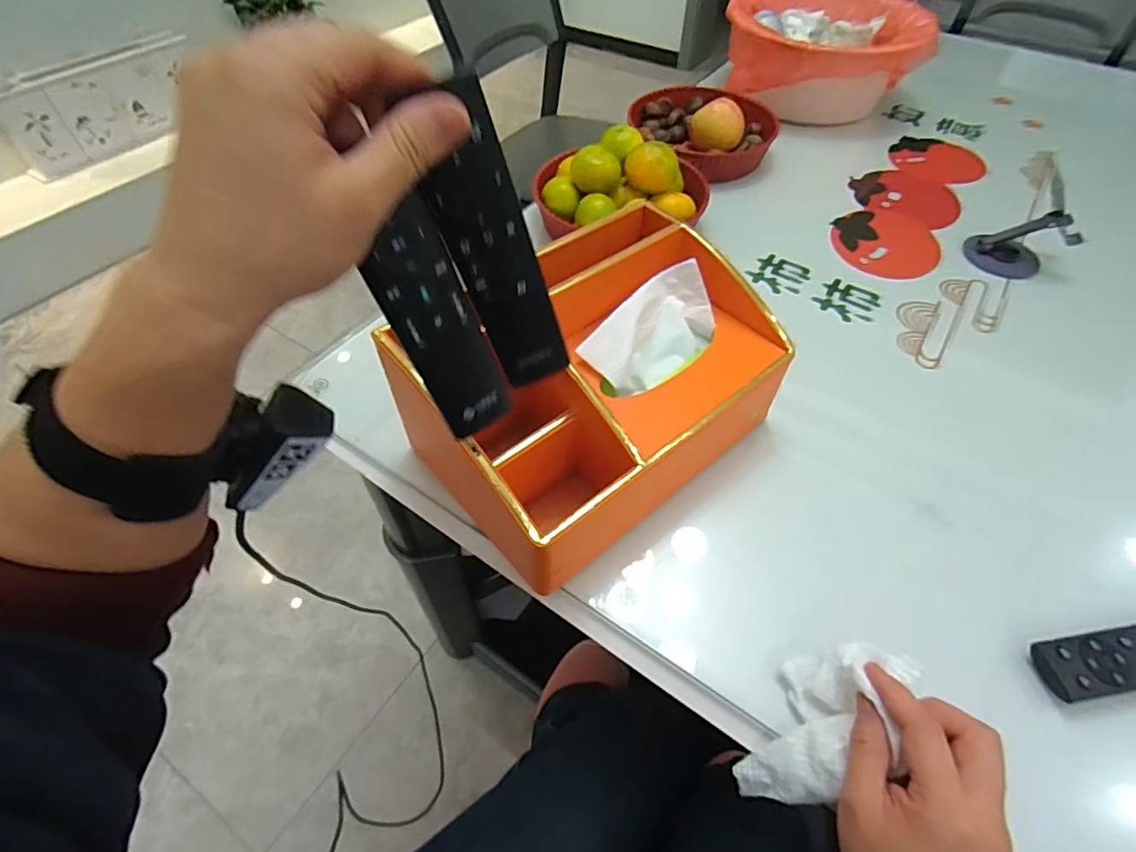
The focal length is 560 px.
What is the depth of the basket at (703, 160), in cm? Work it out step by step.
Edges: (649, 92), (755, 171)
Actual span ~ 18.6 cm
Span in the image = sqrt((755 - 649)**2 + (171 - 92)**2) = 132 px
Distance from the camera = focal length * actual span / span in the image = 560 * 18.6 / 132 = 78.9 cm
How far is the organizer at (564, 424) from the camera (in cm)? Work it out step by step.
Edges: (441, 485), (723, 257)
Actual span ~ 28.8 cm
Span in the image = sqrt((723 - 441)**2 + (485 - 257)**2) = 363 px
Distance from the camera = focal length * actual span / span in the image = 560 * 28.8 / 363 = 44.4 cm
